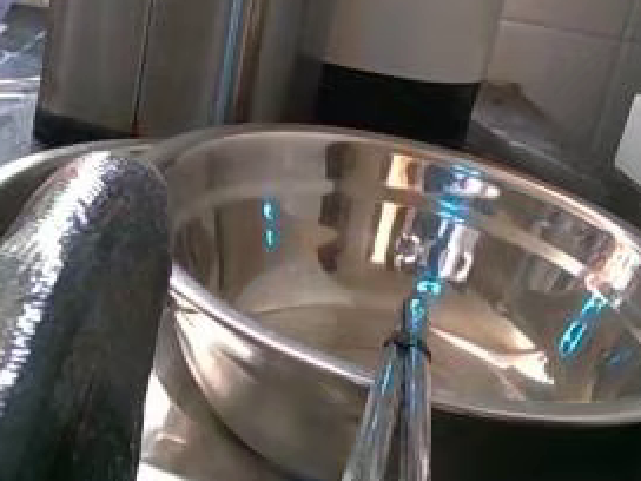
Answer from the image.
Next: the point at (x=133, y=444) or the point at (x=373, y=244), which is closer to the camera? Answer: the point at (x=133, y=444)
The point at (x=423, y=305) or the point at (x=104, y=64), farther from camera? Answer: the point at (x=104, y=64)
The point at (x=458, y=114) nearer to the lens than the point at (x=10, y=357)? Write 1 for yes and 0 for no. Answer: 0
